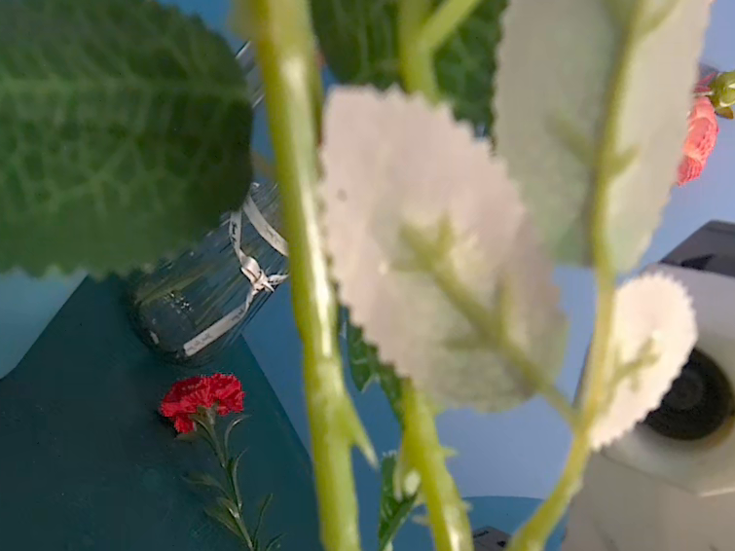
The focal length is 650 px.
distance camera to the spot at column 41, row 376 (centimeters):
45.5
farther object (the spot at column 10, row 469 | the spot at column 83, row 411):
spot at column 83, row 411
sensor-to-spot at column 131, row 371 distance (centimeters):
53.0
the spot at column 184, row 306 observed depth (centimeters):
57.0
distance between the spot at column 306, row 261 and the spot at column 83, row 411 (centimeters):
45.8
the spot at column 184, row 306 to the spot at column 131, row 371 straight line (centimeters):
7.1
